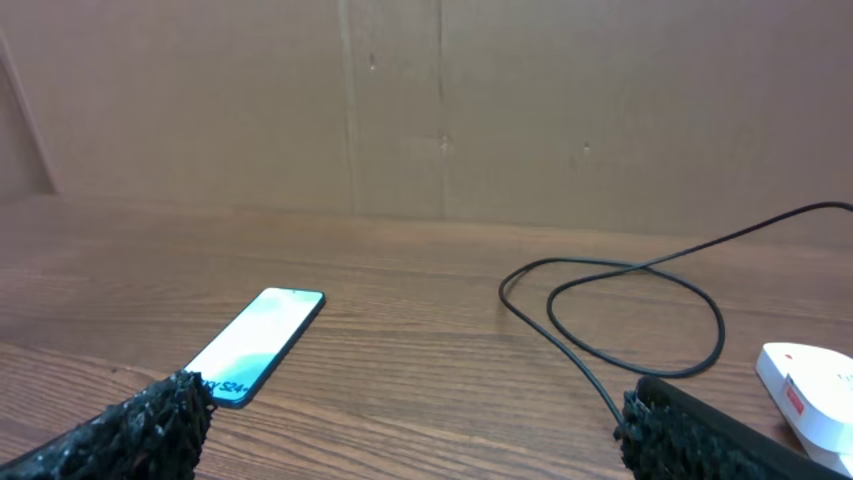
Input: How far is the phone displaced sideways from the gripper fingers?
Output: 16.3 centimetres to the left
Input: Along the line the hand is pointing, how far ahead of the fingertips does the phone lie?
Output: 21.9 centimetres
